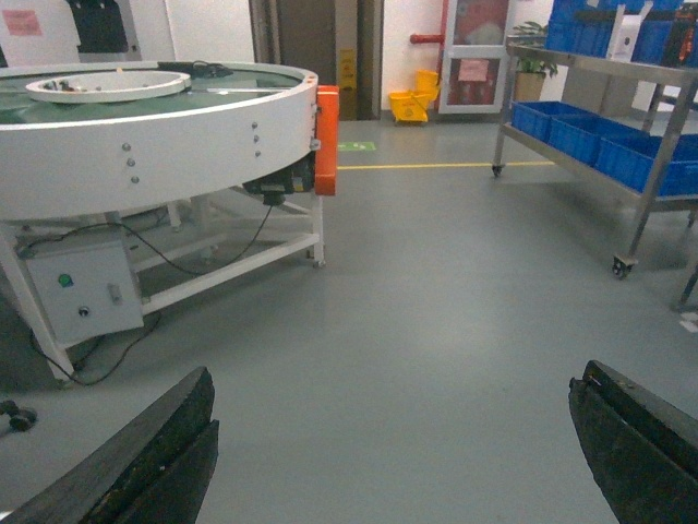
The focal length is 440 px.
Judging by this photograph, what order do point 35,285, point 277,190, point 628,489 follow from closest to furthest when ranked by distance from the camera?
point 628,489
point 35,285
point 277,190

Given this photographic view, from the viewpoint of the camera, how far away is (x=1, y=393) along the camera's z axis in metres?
1.438

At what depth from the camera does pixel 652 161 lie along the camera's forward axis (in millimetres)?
1888

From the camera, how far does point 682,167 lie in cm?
186.8

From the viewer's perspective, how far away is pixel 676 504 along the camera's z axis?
7.3 cm

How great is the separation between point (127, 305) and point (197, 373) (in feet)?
4.988

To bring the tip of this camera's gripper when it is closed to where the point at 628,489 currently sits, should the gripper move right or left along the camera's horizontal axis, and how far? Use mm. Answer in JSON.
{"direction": "right", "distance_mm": 43}

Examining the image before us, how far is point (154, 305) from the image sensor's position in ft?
5.216

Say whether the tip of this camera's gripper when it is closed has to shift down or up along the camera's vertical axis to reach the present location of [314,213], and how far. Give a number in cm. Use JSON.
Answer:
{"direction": "up", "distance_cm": 29.5}

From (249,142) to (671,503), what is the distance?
56.67 inches

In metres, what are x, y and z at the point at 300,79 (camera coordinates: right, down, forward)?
(-0.281, -0.911, 2.066)

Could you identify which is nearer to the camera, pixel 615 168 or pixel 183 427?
pixel 183 427

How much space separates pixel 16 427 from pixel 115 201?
75.7 centimetres

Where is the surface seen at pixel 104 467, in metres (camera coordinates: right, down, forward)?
(-0.040, 0.030, 0.068)

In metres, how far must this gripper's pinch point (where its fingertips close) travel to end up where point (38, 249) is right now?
1.512

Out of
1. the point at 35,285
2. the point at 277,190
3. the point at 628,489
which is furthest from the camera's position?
the point at 277,190

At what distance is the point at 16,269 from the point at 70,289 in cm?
14.3

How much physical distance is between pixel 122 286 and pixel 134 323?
0.152 m

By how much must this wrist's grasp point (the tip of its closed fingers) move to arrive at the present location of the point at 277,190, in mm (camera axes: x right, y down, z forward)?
(-347, -359, 1703)

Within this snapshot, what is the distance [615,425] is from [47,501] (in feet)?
0.319

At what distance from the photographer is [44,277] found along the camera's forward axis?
1.270 m

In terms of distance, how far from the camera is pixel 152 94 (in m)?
1.626

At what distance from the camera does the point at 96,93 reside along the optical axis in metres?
1.536

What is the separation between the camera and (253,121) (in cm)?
137.1

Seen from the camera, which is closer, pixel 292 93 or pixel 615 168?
pixel 292 93

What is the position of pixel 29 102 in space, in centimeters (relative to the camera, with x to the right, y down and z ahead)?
(-114.8, -59.5, 152.4)
